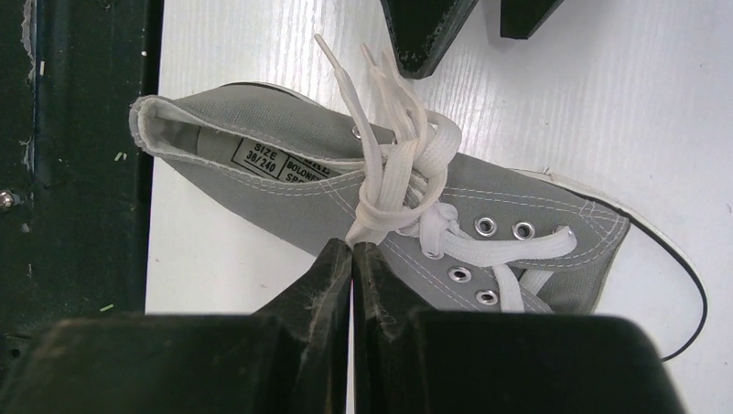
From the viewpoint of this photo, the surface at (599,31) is 8 in away.
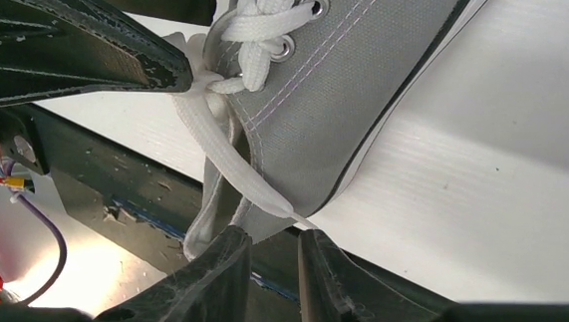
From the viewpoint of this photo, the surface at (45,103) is 14 in away.
